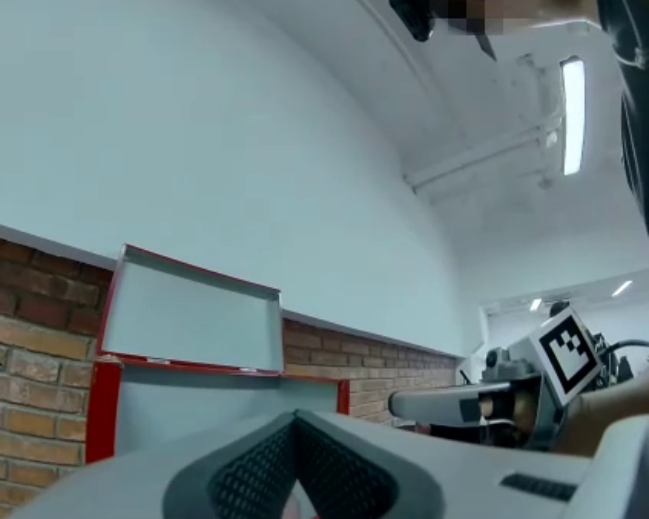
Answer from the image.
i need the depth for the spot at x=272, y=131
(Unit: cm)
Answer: Roughly 76.6 cm from the viewpoint.
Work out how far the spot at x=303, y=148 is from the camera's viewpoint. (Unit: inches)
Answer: 34.7 in.
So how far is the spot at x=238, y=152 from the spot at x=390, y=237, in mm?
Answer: Close to 941 mm.
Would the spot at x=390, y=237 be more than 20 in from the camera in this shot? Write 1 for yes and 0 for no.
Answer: 1
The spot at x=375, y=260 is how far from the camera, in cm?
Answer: Roughly 109.0 cm from the viewpoint.
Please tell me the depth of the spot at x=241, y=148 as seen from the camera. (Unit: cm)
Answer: Estimated at 63.5 cm.
